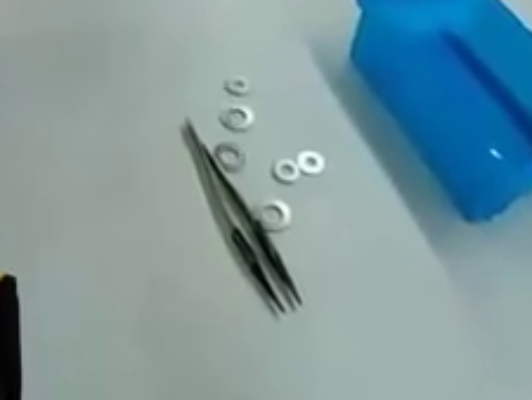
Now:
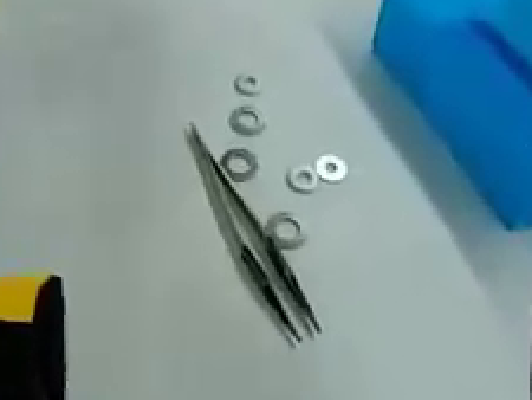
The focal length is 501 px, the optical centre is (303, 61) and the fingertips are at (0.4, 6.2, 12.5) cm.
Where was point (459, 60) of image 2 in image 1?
[430, 70]
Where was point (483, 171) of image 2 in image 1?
[448, 170]
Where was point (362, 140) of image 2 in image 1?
[339, 139]
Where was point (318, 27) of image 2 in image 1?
[299, 36]
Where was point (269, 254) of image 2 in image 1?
[257, 235]
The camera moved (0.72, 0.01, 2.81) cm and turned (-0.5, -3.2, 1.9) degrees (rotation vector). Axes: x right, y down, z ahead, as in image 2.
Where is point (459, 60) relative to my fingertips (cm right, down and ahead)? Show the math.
Same point in image 1: (430, 70)
Lens distortion: small
With the camera's turn undone = (430, 70) rotated by (0.5, 3.2, -1.9) degrees = (460, 61)
Shift in x = 460 - 459 = 1 px, too small to triangulate
Depth ~ 25.2 cm
Right of the camera ~ 8.1 cm
Down from the camera ~ -0.1 cm
Offset = (right, down, depth) - fingertips = (8.1, -0.1, 25.2) - (0.4, 6.2, 12.5) = (7.7, -6.3, 12.7) cm
Between the fingers? no
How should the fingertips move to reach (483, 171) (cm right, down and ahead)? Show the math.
Same point in image 1: (448, 170)
Lens distortion: too large to triangulate
Depth ~ 24.9 cm
Right of the camera ~ 9.5 cm
Down from the camera ~ 5.8 cm
Offset = (right, down, depth) - fingertips = (9.5, 5.8, 24.9) - (0.4, 6.2, 12.5) = (9.1, -0.4, 12.4) cm
Between the fingers? no
